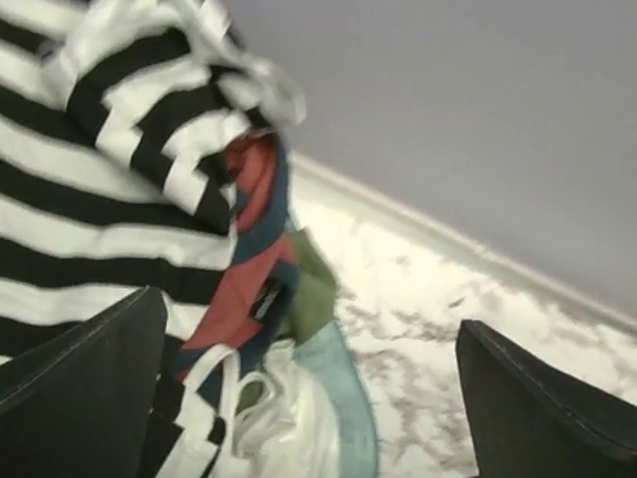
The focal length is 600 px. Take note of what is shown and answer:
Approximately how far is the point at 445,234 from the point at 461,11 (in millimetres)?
261

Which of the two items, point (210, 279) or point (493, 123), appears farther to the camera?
point (493, 123)

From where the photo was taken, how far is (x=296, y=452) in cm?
33.7

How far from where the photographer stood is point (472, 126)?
45.2 centimetres

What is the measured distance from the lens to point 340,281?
0.50 meters

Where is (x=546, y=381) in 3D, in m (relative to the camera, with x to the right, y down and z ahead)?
(0.038, 0.024, 0.097)

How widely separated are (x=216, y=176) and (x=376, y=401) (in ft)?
0.83

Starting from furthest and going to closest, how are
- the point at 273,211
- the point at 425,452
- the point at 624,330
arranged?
the point at 624,330, the point at 425,452, the point at 273,211

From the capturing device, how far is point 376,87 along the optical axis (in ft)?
1.41

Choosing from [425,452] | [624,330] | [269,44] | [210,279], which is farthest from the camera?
[624,330]

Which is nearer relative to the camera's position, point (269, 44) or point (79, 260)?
point (79, 260)

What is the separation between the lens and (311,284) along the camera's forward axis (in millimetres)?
370

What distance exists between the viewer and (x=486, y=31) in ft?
1.22

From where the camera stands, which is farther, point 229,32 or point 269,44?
point 269,44

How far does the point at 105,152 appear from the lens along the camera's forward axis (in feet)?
0.97

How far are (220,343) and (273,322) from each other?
5.0cm

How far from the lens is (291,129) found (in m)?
0.49

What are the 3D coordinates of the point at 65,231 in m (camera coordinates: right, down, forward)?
(-0.114, -0.003, 0.270)

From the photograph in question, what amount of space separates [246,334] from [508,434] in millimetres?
261

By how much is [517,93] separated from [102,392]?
376mm

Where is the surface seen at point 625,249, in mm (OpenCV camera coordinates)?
(301, 10, 572)

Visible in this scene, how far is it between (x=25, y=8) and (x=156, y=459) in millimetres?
231

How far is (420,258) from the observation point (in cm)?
55.5
